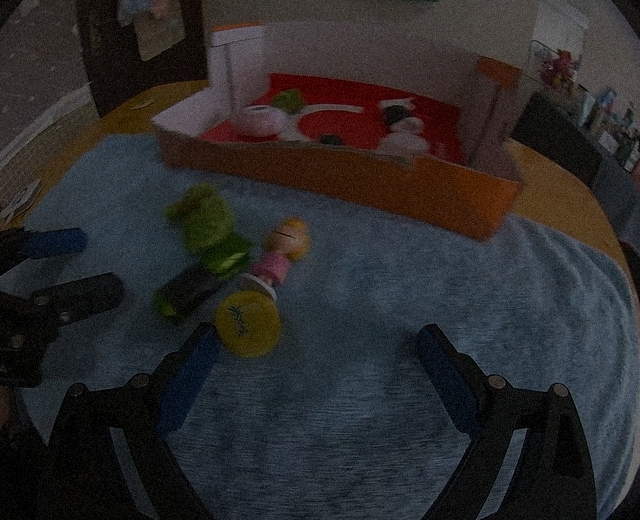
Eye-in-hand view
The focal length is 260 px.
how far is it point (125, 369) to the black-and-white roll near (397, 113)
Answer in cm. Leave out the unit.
29.7
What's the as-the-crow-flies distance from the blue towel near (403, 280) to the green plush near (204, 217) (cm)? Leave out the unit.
11.5
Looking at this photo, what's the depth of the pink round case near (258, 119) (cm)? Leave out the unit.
20.1
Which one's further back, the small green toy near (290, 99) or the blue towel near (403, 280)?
small green toy
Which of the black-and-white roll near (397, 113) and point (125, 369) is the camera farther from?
black-and-white roll near (397, 113)
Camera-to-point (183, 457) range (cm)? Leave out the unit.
8.6
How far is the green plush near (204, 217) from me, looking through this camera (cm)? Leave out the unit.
13.3
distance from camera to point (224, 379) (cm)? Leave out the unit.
11.1
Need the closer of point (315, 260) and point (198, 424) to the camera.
point (198, 424)
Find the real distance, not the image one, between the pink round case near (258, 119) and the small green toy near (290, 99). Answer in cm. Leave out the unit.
5.9
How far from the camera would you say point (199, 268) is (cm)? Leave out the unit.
12.4
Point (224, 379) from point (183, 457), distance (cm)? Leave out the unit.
4.9
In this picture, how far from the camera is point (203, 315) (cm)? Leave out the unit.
12.3
